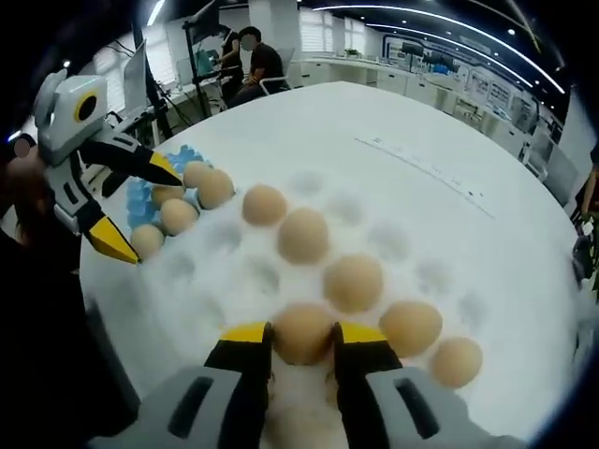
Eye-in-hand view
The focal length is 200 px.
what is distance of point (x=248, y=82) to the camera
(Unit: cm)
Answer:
146.8 centimeters.
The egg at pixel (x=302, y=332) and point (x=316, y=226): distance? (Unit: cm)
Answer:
7.4 centimeters.
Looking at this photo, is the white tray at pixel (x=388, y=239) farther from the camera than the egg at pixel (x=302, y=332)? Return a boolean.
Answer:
True
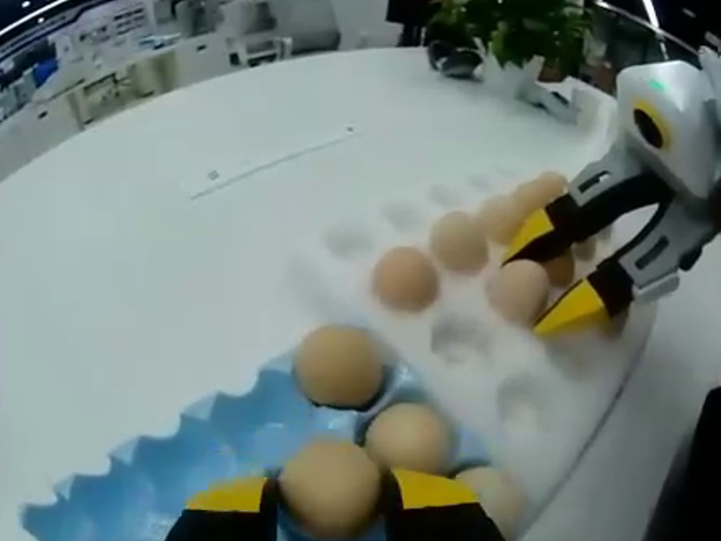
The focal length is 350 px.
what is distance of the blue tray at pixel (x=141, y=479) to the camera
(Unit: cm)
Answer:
12.0 centimeters.
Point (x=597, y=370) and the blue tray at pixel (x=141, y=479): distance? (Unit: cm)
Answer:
26.6 centimeters.
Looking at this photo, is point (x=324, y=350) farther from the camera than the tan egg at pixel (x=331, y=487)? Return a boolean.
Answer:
True
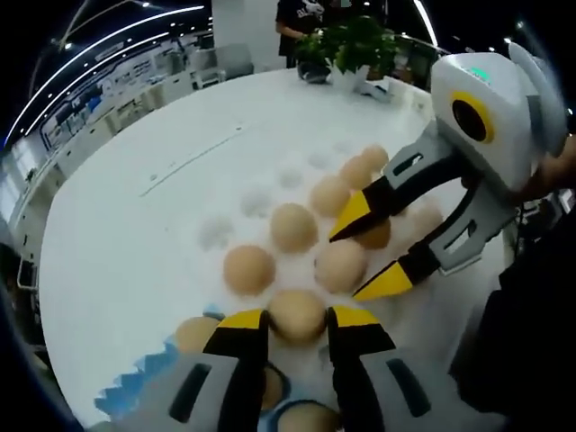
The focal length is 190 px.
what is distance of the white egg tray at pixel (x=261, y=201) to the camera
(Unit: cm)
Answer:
19.9 centimeters.
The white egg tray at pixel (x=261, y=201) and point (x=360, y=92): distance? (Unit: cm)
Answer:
66.5 centimeters.
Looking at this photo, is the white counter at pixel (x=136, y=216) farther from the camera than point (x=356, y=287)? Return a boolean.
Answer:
True
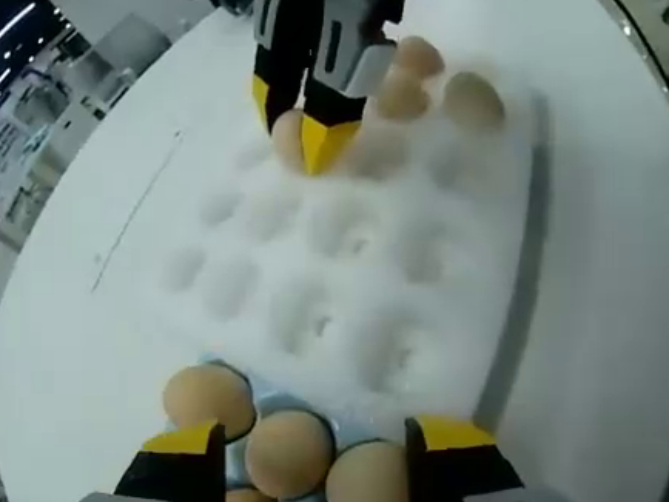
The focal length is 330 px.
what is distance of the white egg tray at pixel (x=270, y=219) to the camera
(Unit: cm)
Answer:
20.3 centimeters.
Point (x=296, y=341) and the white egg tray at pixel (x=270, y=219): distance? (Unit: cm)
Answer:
8.3 centimeters.
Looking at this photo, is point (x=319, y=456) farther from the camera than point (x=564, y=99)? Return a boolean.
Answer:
False
